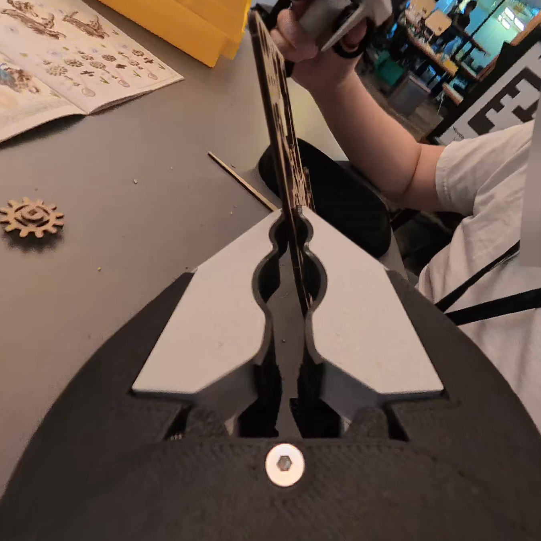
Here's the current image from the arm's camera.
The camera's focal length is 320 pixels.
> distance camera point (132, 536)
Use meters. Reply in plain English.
The depth is 0.049 meters.
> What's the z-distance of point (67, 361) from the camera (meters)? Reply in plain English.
About 0.173 meters.
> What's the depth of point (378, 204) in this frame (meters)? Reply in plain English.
Roughly 0.407 meters.
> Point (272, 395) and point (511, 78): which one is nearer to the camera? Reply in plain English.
Point (272, 395) is the nearer one.
